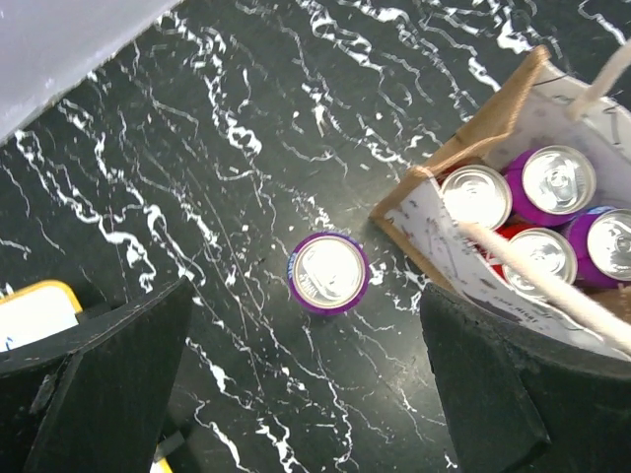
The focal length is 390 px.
Query: open gripper how much for the purple Fanta can located at [550, 179]?
A) 1.3 inches B) 2.4 inches
Result: B
Query: Find which of the cream handle located at [588, 312] and the bag lies farther from the camera.
A) the bag B) the cream handle
Result: A
